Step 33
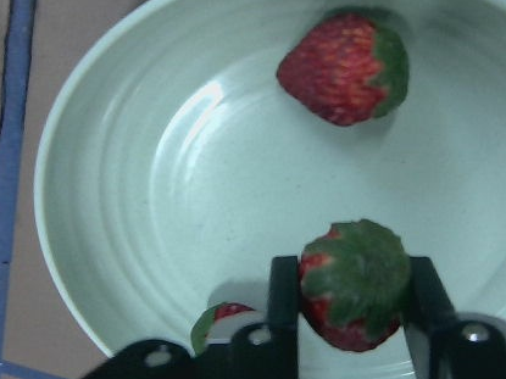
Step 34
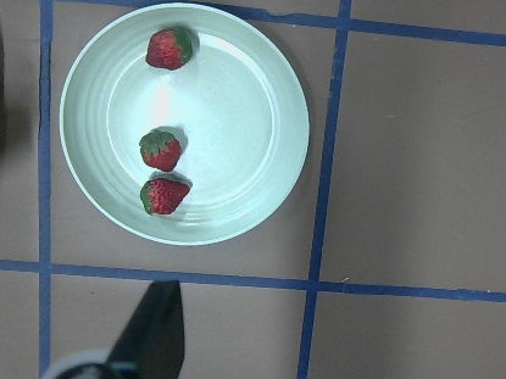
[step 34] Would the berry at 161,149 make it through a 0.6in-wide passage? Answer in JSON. {"value": false}
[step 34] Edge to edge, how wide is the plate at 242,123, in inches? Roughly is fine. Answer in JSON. {"value_in": 8}
